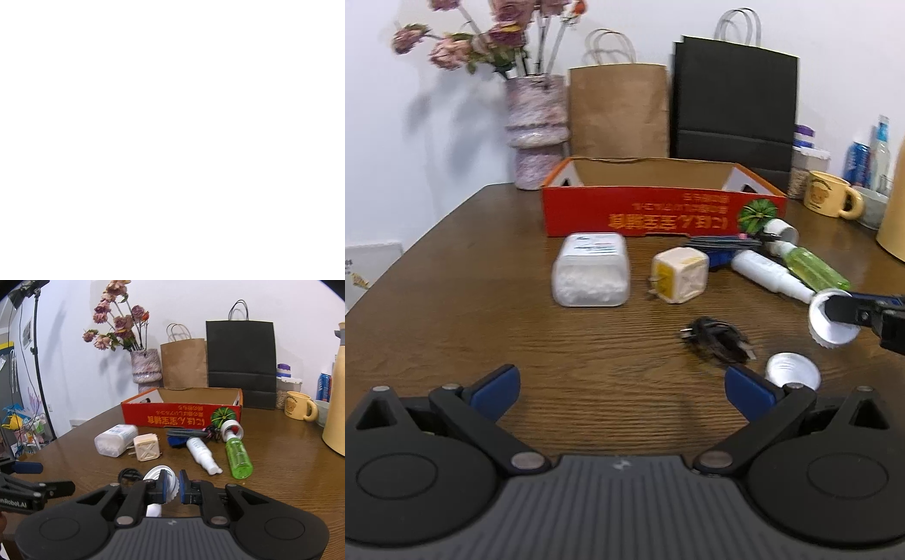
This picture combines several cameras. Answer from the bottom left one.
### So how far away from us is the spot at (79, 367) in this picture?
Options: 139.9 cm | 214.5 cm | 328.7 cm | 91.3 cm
91.3 cm

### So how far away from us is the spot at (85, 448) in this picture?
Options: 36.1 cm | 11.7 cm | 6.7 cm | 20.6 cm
36.1 cm

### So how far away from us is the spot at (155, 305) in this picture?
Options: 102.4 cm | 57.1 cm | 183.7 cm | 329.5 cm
57.1 cm

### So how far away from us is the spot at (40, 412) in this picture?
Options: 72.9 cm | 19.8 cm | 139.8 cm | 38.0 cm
139.8 cm

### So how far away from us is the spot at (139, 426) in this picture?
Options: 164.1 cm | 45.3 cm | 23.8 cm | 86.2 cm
45.3 cm

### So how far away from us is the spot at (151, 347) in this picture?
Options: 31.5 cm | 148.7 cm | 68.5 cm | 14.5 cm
68.5 cm

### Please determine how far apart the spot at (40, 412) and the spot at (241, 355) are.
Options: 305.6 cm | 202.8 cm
202.8 cm

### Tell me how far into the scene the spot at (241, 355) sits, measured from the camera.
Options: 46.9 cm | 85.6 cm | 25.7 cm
46.9 cm

